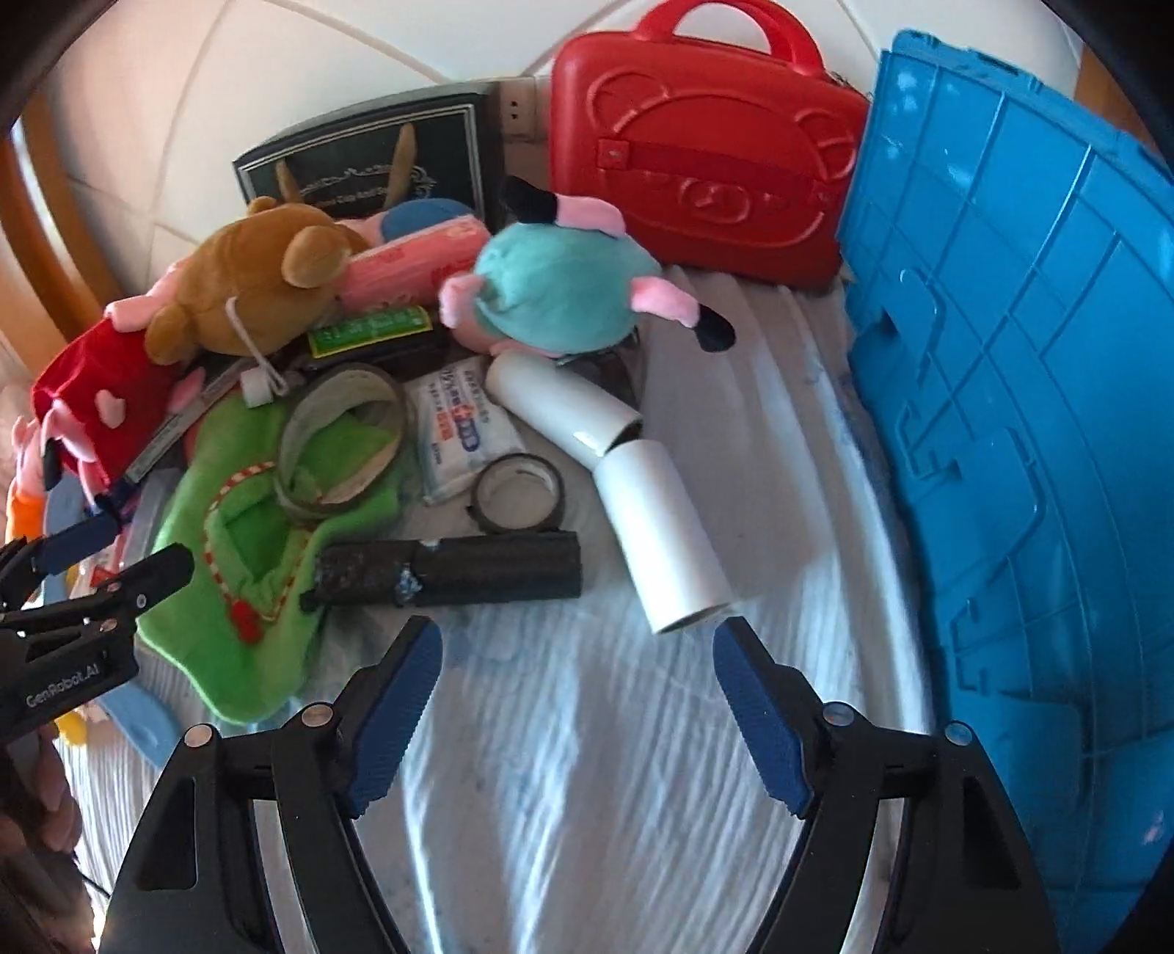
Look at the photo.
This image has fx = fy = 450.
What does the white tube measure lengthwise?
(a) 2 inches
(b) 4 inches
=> b
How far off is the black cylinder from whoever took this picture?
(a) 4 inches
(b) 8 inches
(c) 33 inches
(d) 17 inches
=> b
